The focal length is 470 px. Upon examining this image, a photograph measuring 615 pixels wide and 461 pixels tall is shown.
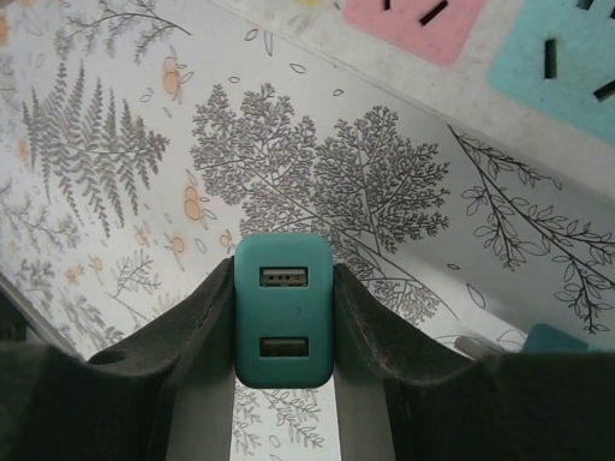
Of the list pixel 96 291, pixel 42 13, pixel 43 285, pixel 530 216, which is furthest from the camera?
pixel 43 285

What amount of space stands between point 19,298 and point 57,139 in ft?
0.581

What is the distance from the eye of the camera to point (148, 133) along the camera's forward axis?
234mm

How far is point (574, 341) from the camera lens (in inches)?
5.36

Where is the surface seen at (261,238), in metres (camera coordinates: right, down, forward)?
(-0.012, 0.002, 0.124)

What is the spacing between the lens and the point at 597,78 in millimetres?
93

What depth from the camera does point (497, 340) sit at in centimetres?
15.1

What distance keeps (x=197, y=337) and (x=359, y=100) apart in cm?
10.4

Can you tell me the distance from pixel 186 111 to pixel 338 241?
0.095 m

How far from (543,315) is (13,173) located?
36.1 cm

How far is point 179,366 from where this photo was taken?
0.225 feet

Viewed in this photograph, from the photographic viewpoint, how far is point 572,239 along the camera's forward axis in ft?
0.430

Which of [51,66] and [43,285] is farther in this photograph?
[43,285]

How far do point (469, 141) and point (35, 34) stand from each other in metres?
0.273

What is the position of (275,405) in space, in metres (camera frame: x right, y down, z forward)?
(-0.015, 0.082, 0.224)

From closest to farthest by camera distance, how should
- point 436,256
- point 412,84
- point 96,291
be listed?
point 412,84, point 436,256, point 96,291

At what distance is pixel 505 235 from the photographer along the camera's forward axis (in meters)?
0.142

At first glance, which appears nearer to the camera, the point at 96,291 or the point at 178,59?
the point at 178,59

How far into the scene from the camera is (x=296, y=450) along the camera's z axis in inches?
8.75

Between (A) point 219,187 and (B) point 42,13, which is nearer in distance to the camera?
(A) point 219,187

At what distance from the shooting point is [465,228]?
5.84 inches

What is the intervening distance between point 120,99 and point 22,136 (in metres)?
0.131

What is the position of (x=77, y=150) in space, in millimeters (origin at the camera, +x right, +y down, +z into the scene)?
(-140, -49, 280)
